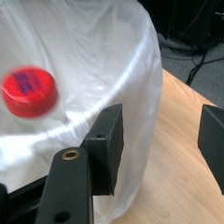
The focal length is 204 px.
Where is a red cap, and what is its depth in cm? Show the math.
Pixel: (29, 91)
Edges: (21, 67), (37, 116)
Span in pixels = sqrt((37 - 21)^2 + (116 - 67)^2) = 52 px
Real span ≈ 2.9 cm
Depth = focal length * real span / span in pixels = 204 * 2.9 / 52 = 11.4 cm
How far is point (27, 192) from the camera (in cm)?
6.3
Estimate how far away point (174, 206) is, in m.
0.314
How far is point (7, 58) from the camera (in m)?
0.247
